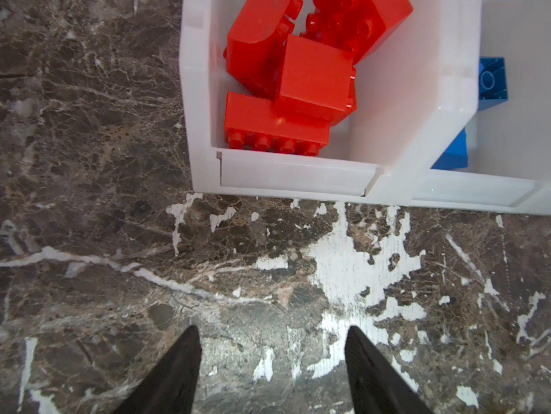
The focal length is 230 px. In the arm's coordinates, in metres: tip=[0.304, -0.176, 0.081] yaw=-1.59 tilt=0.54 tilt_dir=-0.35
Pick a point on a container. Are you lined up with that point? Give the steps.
Container: at (292, 175)
Going straight down, the gripper lands at: (249, 287)
Error right in the image: about 0.020 m
Error up in the image: about 0.069 m
Image right, in the arm's axes = (cos(yaw), sin(yaw)) = (cos(-1.59), sin(-1.59)) = (-0.019, -1.000)
Image up, in the arm's axes = (-sin(yaw), cos(yaw)) = (1.000, -0.019)
Move = error right * image right + error up * image up = 0.020 * (-0.019, -1.000) + 0.069 * (1.000, -0.019) = (0.069, -0.021) m
Goal = tip + move = (0.304, -0.176) + (0.069, -0.021) = (0.373, -0.197) m
Length of the move = sqrt(0.069^2 + (-0.021)^2) = 0.072 m
Lined up (within 0.02 m)? 0.072 >= 0.02, so no
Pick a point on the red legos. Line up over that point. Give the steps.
Red legos: at (306, 85)
Going straight down, the gripper lands at: (249, 287)
Error right in the image: about 0.024 m
Error up in the image: about 0.112 m
Image right, in the arm's axes = (cos(yaw), sin(yaw)) = (cos(-1.59), sin(-1.59)) = (-0.019, -1.000)
Image up, in the arm's axes = (-sin(yaw), cos(yaw)) = (1.000, -0.019)
Move = error right * image right + error up * image up = 0.024 * (-0.019, -1.000) + 0.112 * (1.000, -0.019) = (0.112, -0.026) m
Goal = tip + move = (0.304, -0.176) + (0.112, -0.026) = (0.416, -0.202) m
Length of the move = sqrt(0.112^2 + (-0.026)^2) = 0.115 m
Lined up to begin with (within 0.02 m)? 0.115 >= 0.02, so no
